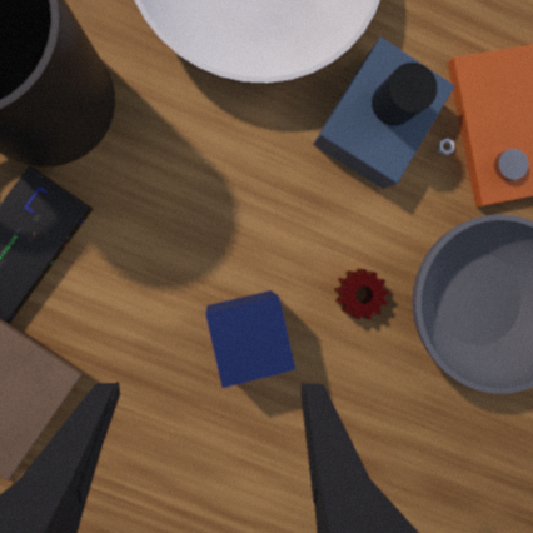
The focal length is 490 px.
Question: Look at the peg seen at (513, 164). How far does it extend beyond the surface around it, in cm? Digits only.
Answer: 0.6

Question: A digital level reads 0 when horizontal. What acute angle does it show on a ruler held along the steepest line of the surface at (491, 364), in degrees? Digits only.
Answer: 42

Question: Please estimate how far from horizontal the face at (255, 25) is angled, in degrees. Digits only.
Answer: 0

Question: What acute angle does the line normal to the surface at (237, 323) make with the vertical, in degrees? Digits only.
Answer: 0

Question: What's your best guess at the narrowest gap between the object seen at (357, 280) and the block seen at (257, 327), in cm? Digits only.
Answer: 4.0

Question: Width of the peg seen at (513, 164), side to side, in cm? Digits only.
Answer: 2.0

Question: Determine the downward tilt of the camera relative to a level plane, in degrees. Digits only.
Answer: 84

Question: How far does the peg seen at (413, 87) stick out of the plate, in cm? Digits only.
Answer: 3.1

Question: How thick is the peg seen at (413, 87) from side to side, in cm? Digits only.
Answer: 2.8

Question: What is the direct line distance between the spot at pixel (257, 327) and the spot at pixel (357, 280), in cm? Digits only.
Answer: 7.6

